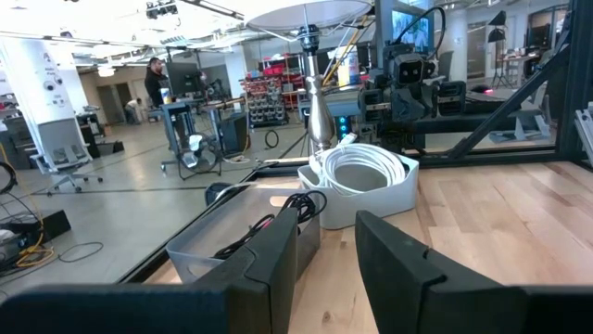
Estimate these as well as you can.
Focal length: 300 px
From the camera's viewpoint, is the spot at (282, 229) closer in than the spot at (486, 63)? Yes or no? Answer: yes
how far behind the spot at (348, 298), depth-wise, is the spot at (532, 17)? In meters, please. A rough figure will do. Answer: 2.7 meters, approximately.
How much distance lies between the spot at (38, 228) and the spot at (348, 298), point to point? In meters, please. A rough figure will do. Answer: Best guess: 3.1 meters.
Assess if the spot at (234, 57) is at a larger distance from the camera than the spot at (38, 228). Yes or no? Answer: yes
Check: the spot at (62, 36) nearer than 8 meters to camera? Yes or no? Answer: yes
